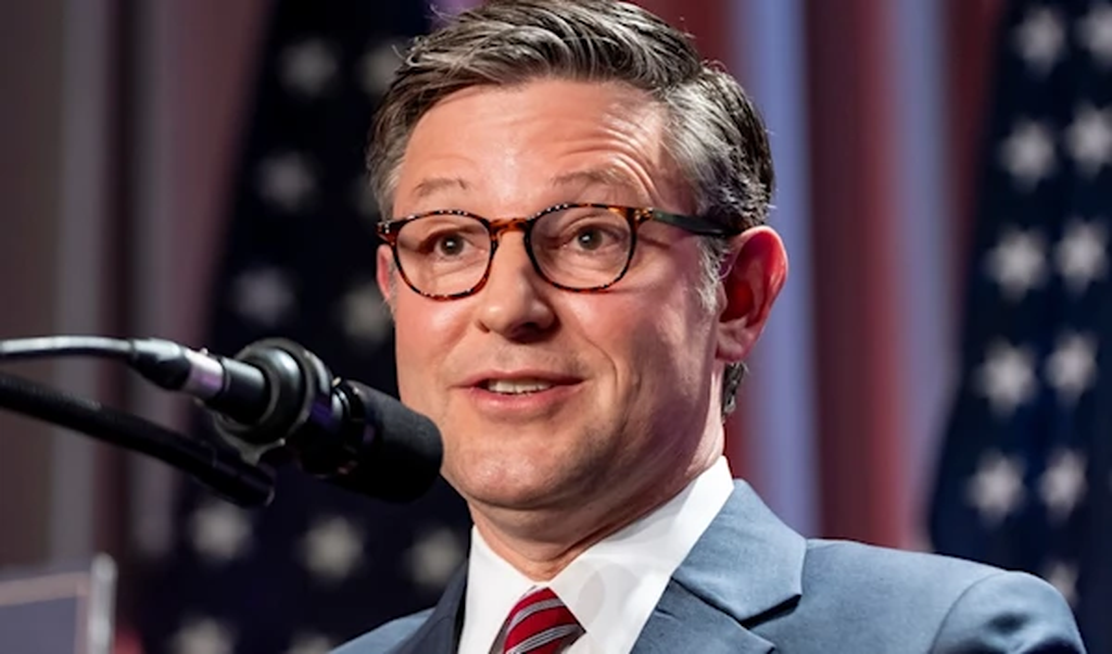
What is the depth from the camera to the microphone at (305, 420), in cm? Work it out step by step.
Edges: (137, 341), (420, 497)
Actual size across the line of sight ≈ 20.5 cm
Size in pixels = sqrt((420 - 137)^2 + (497 - 341)^2) = 323 px
Focal length ≈ 3240 px
Distance = focal length * actual size / size in pixels = 3240 * 20.5 / 323 = 205.6 cm
